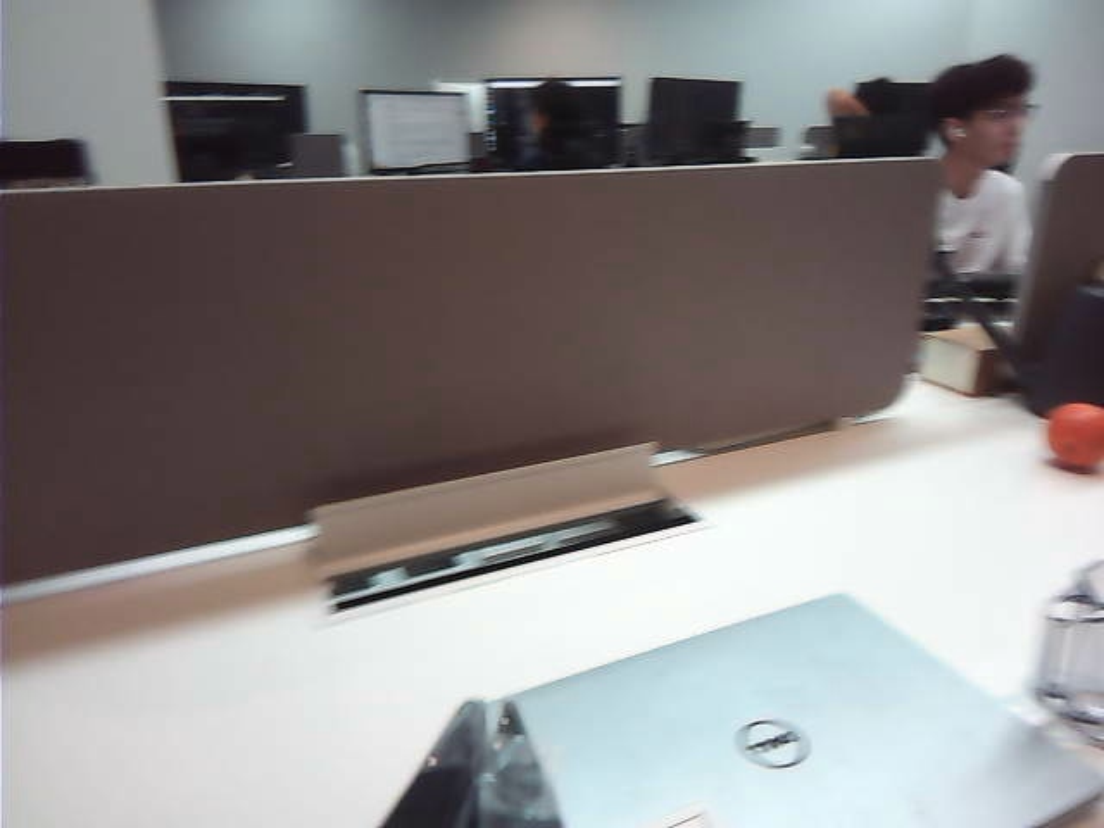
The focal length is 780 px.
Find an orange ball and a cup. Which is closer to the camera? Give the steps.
Orange ball: at (1075, 433), depth ≈ 89.8 cm
Cup: at (1078, 666), depth ≈ 51.8 cm
Depths: 51.8 < 89.8
Closer: cup
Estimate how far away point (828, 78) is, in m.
5.570
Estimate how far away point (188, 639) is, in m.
0.644
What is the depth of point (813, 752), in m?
0.488
